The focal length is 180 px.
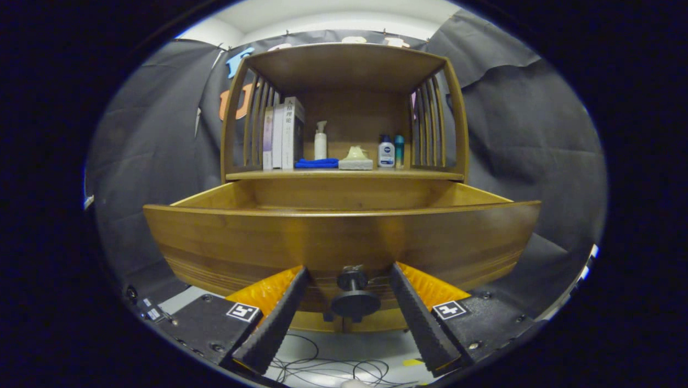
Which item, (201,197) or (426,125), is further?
(426,125)

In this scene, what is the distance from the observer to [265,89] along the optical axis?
47.5cm

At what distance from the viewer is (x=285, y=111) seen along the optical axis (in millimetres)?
487

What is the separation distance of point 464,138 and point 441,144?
4.41 inches

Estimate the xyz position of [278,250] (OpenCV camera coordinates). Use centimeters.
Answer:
(-5.5, 5.4, 13.5)

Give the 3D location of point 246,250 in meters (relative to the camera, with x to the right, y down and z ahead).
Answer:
(-0.090, 0.058, 0.135)

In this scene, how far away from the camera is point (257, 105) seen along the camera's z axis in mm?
453

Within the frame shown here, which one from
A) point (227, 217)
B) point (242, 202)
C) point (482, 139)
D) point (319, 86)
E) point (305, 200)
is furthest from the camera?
point (482, 139)

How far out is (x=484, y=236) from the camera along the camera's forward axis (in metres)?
0.139

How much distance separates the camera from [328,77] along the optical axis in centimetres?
49.0

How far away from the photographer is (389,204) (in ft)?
1.449

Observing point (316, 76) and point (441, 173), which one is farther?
point (316, 76)

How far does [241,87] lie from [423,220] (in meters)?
0.534

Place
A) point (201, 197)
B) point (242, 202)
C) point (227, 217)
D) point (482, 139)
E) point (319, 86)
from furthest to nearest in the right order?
point (482, 139), point (319, 86), point (242, 202), point (201, 197), point (227, 217)

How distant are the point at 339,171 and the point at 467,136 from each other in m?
0.314

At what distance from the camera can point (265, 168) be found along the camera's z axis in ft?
1.720

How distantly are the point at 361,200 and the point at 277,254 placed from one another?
1.056 ft

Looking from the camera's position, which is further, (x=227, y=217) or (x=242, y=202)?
(x=242, y=202)

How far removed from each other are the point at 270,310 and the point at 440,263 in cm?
15.8

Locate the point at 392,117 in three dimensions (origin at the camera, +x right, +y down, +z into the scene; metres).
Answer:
(0.191, -0.355, 0.631)

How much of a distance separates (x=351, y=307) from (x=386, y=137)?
63.5cm

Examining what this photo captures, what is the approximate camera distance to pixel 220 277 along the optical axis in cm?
14.5

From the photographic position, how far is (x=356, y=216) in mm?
129
